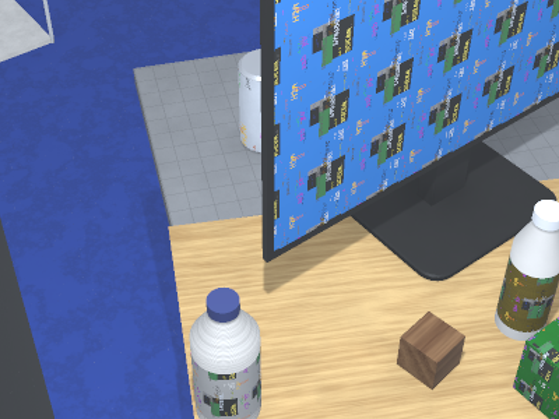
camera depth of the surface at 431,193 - 45.5 inches
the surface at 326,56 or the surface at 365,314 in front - the surface at 326,56
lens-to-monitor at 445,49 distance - 38.4 inches
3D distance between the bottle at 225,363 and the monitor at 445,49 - 15.0 inches
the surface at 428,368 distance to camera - 38.4 inches
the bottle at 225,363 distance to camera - 34.5 inches
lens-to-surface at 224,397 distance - 35.9 inches
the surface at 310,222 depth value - 39.5 inches
